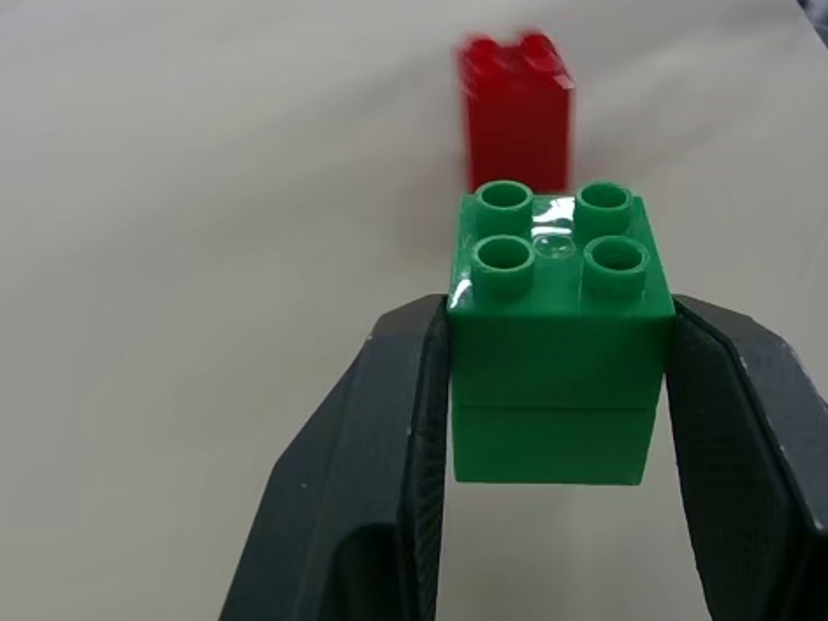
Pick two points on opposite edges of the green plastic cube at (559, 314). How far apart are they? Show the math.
Actual size ≈ 4.6 cm
Endpoints: (557, 480), (562, 195)
Size in the image = sqrt((562 - 557)^2 + (480 - 195)^2) = 285 px
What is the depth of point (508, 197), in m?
0.113
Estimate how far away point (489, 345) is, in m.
0.096
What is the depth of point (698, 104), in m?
0.252
